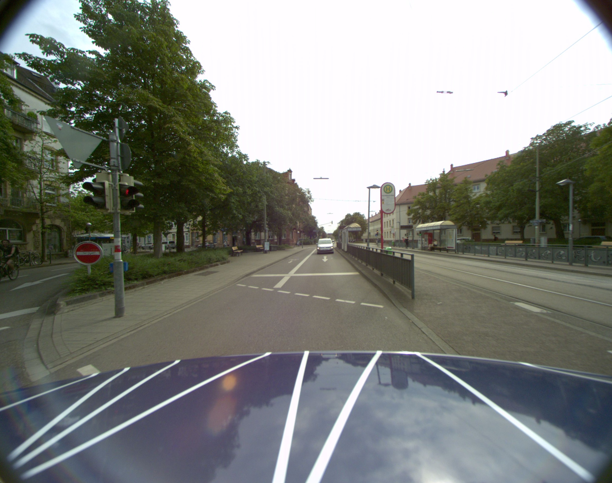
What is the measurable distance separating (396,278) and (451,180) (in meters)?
49.2

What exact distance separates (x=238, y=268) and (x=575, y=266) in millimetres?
16404

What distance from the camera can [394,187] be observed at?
7907 millimetres

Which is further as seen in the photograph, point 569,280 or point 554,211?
point 554,211

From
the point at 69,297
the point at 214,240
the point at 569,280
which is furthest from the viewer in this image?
the point at 214,240

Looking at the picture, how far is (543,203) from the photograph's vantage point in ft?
70.6

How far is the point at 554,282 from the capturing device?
713 cm

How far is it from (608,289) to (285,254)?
20.4 metres

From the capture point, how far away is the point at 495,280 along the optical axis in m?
7.58

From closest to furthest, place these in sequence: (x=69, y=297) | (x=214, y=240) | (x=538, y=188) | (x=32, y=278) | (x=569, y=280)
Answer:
(x=69, y=297), (x=569, y=280), (x=32, y=278), (x=538, y=188), (x=214, y=240)

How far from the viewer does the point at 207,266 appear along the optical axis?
11.6 m

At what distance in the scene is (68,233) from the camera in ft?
75.0

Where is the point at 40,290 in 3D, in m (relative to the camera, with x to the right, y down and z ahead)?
(-10.20, 1.77, 8.22)

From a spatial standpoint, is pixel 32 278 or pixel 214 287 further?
pixel 32 278

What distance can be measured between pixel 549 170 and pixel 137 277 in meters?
33.9

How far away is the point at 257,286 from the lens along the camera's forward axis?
7.97 m

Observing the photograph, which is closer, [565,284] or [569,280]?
[565,284]

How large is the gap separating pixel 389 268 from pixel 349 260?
6.94m

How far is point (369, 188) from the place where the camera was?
10.7 meters

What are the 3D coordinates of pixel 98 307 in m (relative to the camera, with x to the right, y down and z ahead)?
(-5.48, 1.68, 5.63)

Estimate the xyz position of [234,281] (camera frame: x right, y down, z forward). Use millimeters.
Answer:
(-2979, 1539, 8834)

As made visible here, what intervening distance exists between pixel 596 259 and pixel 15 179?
3015 centimetres

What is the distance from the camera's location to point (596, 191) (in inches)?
717
